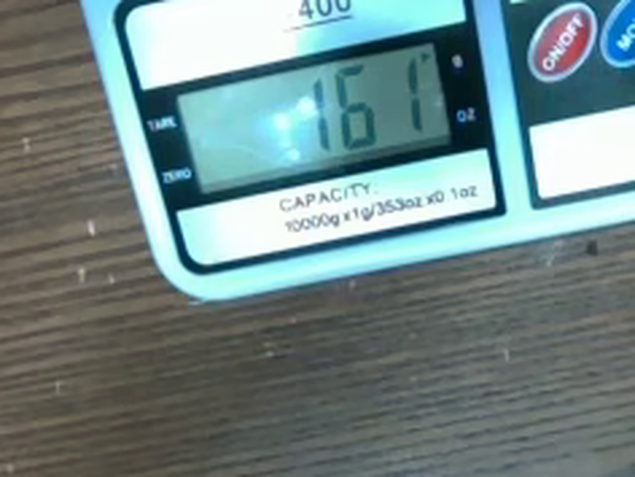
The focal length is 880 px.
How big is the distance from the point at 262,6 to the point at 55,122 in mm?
58

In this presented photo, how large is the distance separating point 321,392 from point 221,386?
0.02m

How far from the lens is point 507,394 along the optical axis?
0.651ft

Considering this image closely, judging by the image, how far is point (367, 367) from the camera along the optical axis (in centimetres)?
20.1

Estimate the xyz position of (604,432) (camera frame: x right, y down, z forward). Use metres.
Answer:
(0.067, 0.045, 0.197)

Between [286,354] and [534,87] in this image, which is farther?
[286,354]

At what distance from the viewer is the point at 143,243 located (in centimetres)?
20.2

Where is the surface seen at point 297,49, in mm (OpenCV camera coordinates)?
(-3, -36, 175)

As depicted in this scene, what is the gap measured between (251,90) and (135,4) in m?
0.03

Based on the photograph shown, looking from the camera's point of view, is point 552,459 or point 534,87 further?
point 552,459

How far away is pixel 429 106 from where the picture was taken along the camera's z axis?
176mm

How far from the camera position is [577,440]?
198mm

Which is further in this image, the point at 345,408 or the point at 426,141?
the point at 345,408

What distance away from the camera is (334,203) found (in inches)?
7.15

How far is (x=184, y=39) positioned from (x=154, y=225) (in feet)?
0.12

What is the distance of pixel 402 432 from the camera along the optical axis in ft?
0.66

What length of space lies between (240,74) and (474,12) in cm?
4.7

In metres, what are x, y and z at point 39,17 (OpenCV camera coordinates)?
(-0.060, -0.047, 0.200)

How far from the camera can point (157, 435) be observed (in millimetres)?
207

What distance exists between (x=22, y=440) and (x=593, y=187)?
5.64 inches

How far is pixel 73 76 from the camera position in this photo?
0.657 feet
